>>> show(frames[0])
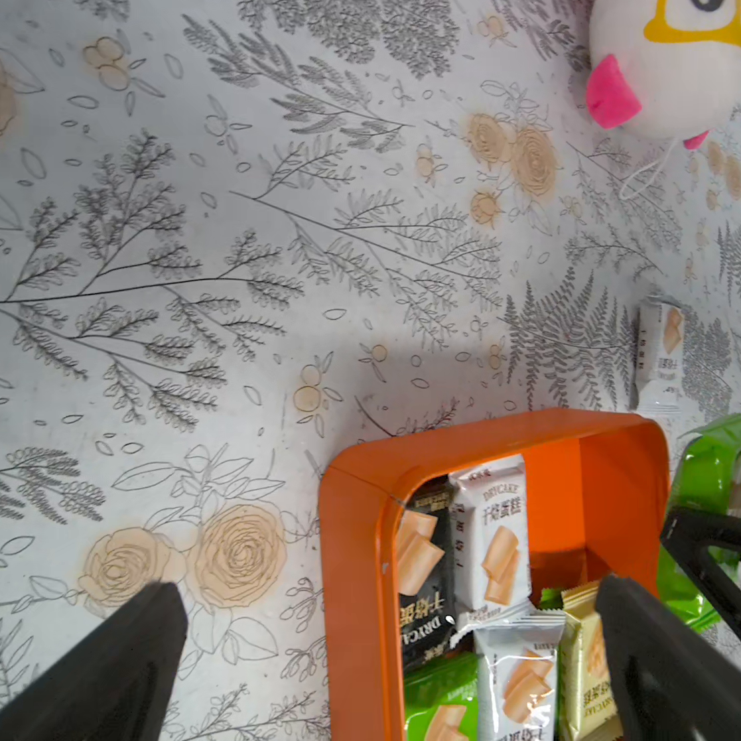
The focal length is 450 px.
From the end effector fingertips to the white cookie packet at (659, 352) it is 0.31 m.
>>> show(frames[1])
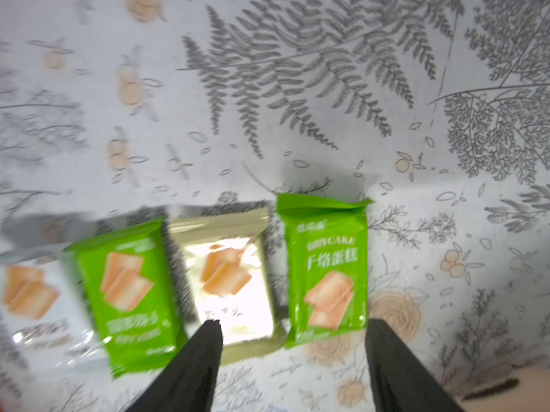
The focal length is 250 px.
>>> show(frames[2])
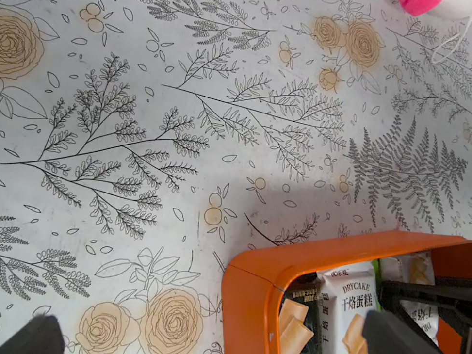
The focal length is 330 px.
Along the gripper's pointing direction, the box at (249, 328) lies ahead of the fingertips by 0.05 m.
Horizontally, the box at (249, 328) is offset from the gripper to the right.
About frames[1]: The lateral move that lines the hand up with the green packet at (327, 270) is 0.02 m to the right.
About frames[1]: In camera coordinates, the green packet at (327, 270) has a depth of 0.13 m.
